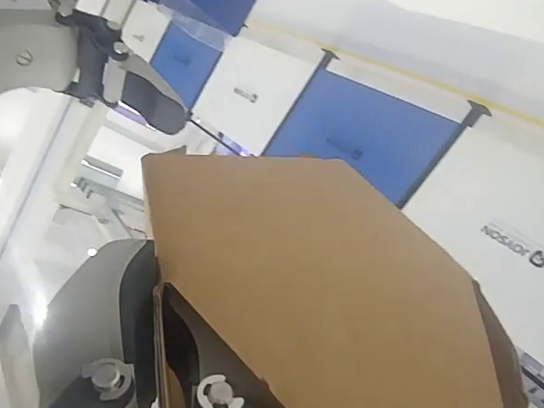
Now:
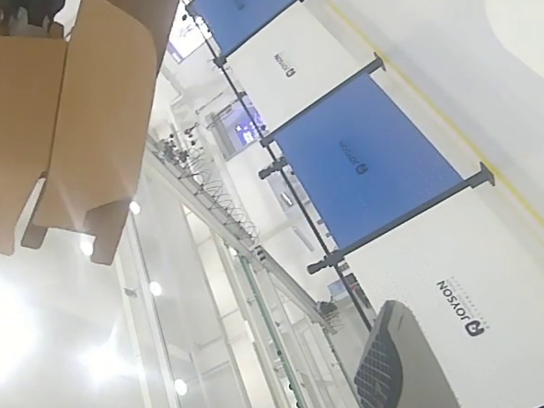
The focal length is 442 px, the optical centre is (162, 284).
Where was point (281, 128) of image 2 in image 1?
[266, 150]
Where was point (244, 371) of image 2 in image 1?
hidden
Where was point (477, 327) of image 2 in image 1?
[541, 257]
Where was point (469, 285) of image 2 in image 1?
[515, 219]
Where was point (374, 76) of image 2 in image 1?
[331, 69]
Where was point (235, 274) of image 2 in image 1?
hidden
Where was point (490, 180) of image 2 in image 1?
[485, 112]
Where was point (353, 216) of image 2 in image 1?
hidden
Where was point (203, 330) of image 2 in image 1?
hidden
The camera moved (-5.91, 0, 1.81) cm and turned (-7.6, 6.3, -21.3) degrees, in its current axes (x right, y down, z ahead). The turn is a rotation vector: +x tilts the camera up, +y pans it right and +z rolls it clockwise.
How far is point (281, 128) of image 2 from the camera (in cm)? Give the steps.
Match in image 1: (266, 150)
Lens distortion: small
With the camera's turn undone = (266, 150) rotated by (7.6, -6.3, 21.3) degrees = (273, 129)
Parallax in x = 273 - 281 = -8 px, too small to triangulate
Estimated depth ≈ 399.6 cm
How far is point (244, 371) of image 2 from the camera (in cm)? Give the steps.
Match in image 1: hidden, so can't triangulate
Estimated depth ≈ 634.5 cm
